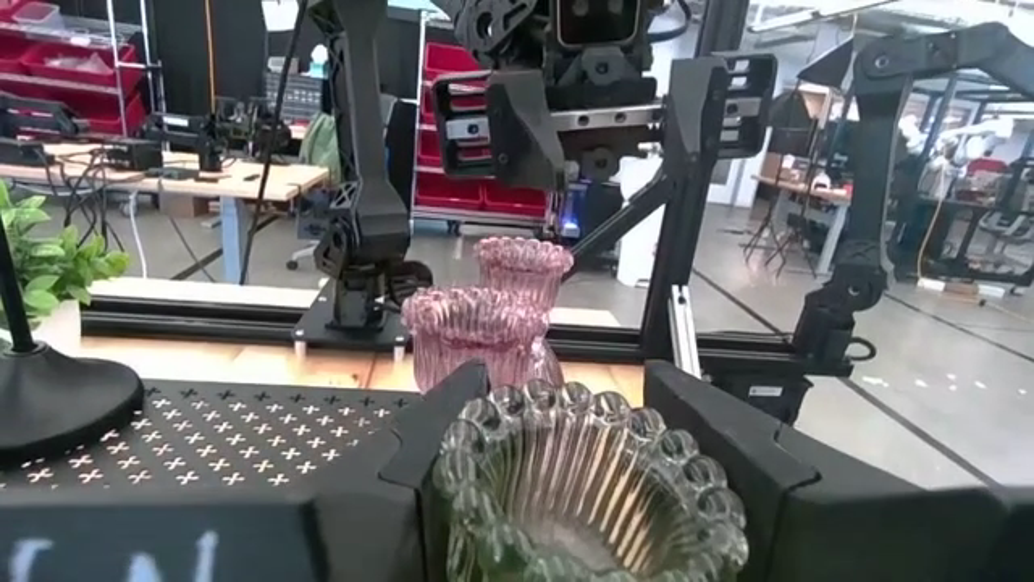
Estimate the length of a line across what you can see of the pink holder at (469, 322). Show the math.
Real size ~ 3.4 cm
Opposite edges: (414, 341), (544, 330)
Size in the image = sqrt((544 - 414)**2 + (341 - 330)**2) = 130 px
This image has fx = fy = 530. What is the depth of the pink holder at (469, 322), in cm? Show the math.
Depth = focal length * real size / size in the image = 530 * 3.4 / 130 = 13.9 cm
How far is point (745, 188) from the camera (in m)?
4.58
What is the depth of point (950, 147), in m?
4.08
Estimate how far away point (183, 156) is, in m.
1.93
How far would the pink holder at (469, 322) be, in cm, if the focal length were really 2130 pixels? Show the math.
Depth = focal length * real size / size in the image = 2130 * 3.4 / 130 = 55.7 cm
